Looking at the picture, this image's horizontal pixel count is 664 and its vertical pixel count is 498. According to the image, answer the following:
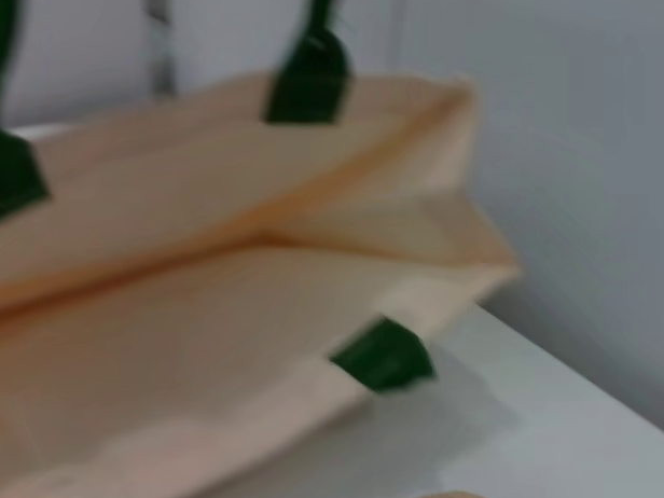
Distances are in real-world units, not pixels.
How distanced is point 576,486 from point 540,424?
4.1 cm

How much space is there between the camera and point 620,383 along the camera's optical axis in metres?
0.42

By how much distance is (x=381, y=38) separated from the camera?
54.0 centimetres

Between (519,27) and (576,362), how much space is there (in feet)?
0.75

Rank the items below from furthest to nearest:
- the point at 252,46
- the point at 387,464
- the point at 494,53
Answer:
the point at 252,46, the point at 494,53, the point at 387,464

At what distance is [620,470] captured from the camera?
334mm

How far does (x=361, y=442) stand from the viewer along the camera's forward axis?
336mm

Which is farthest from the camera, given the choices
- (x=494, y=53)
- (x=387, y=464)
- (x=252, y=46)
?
(x=252, y=46)

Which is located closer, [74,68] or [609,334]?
[609,334]

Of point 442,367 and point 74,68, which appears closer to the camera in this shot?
point 442,367

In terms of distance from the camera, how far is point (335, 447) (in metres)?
0.33

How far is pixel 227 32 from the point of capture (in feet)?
2.47

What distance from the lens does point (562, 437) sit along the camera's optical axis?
0.35 metres

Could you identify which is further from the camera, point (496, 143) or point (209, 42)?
point (209, 42)

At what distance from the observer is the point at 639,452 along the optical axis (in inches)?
13.62

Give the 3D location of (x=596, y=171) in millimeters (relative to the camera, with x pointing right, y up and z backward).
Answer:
(162, 47, -402)

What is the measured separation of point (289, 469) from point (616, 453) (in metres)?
0.17

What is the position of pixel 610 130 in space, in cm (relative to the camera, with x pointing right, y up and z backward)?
(16.6, 7.0, -39.2)

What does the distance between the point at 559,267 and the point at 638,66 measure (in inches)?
5.25

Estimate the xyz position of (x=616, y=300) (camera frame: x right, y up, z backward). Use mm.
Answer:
(176, -32, -407)

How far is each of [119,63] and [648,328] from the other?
2.308ft

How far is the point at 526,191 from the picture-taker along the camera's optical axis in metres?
0.44
